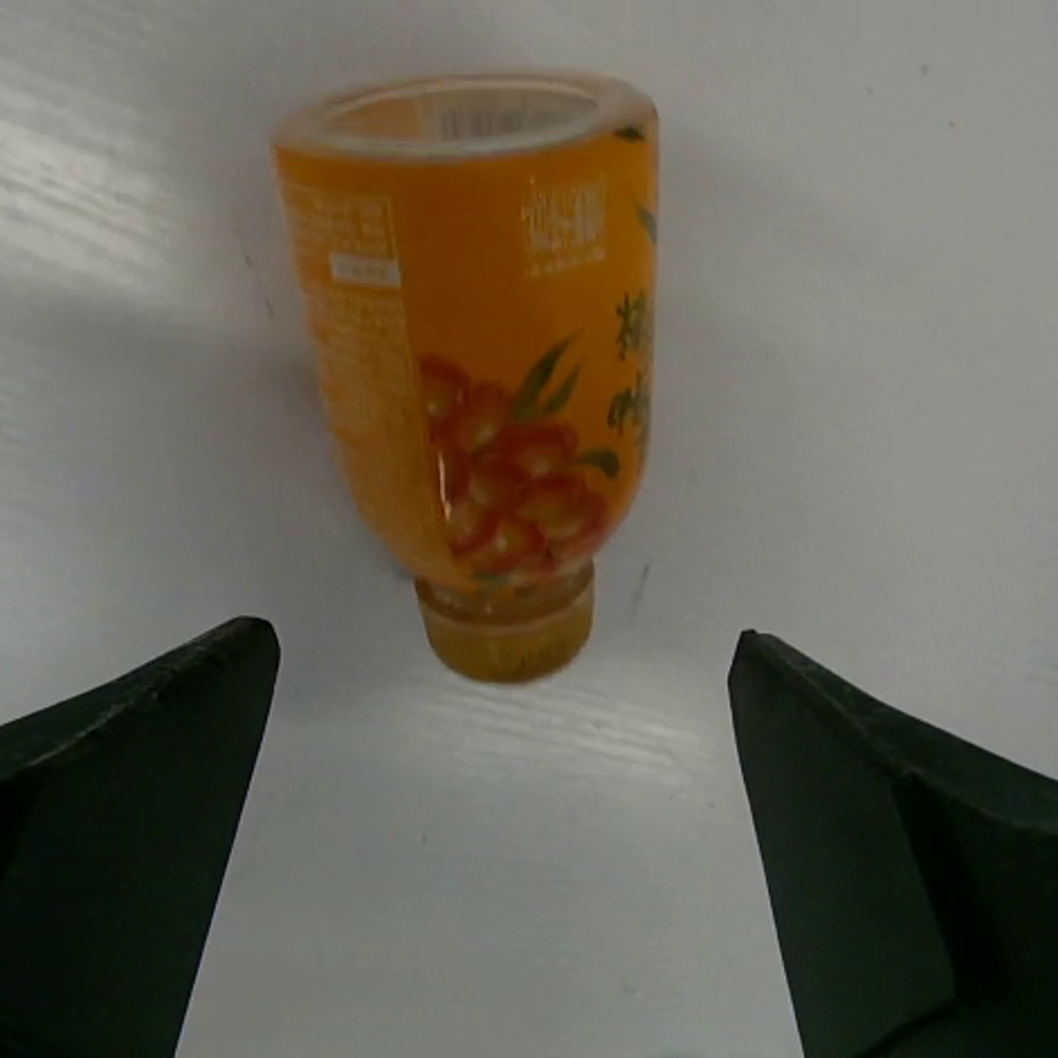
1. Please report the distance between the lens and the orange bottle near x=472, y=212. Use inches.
Around 5.0 in.
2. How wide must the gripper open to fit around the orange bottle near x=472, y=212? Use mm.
Close to 58 mm.
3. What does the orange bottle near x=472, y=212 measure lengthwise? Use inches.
I'd say 4.9 in.
